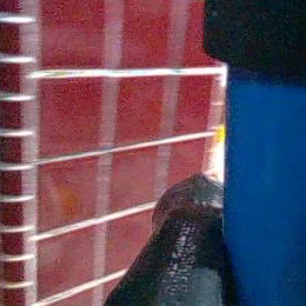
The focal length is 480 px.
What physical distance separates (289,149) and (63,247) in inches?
11.08

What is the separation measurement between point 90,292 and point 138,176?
0.091 meters

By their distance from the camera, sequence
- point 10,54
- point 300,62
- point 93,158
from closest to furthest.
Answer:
point 300,62 → point 10,54 → point 93,158

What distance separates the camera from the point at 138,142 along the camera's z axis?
0.330 meters

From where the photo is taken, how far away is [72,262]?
1.083ft

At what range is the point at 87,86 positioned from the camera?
289 mm

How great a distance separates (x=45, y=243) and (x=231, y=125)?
0.267 meters

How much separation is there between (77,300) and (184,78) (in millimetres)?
172

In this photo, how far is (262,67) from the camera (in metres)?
0.055

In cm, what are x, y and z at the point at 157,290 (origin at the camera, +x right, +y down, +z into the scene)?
(0.1, 1.7, 6.1)

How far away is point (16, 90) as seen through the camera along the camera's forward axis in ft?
0.867

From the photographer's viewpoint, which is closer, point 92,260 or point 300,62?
point 300,62

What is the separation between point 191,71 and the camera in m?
0.337

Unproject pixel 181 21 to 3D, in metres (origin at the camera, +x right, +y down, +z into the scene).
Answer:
(0.019, -0.085, 0.316)

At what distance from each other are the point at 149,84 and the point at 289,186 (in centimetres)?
26.6

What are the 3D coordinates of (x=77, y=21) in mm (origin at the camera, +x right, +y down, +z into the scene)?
(-39, -70, 270)

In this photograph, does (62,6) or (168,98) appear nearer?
(62,6)

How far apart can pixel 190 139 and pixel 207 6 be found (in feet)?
0.999

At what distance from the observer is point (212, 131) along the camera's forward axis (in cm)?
37.6

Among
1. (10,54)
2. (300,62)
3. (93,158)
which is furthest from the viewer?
(93,158)

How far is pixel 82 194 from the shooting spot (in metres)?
0.316

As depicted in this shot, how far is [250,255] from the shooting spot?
2.54 inches

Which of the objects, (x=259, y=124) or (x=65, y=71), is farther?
(x=65, y=71)
